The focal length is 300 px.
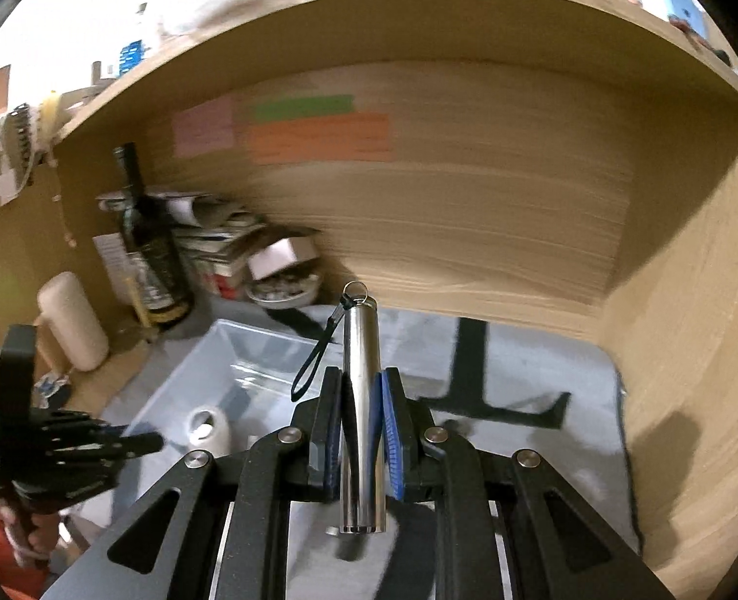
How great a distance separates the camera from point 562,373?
0.952ft

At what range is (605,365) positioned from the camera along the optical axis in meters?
0.265

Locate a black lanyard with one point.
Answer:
(317,357)

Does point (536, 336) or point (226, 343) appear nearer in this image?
point (226, 343)

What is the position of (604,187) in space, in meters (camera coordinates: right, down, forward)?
(0.290, -0.139, 0.266)

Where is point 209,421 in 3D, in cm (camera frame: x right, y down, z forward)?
(-14.4, 11.0, 23.1)

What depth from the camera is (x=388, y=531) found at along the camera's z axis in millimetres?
183

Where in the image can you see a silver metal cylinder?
(361, 420)

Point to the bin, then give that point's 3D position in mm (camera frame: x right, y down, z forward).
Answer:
(220, 352), at (-157, 55, 290)

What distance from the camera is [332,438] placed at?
3.11 inches

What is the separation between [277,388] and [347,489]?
0.237m

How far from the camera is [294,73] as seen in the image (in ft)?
0.993

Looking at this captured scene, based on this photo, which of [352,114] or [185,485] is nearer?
[185,485]

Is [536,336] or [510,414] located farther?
[536,336]

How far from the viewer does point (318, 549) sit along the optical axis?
169 mm

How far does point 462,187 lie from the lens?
33.8 cm

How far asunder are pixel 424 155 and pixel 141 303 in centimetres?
47.1

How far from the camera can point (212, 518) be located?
5.2 cm

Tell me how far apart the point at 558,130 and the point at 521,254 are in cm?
17.0

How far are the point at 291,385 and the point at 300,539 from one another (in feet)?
0.531
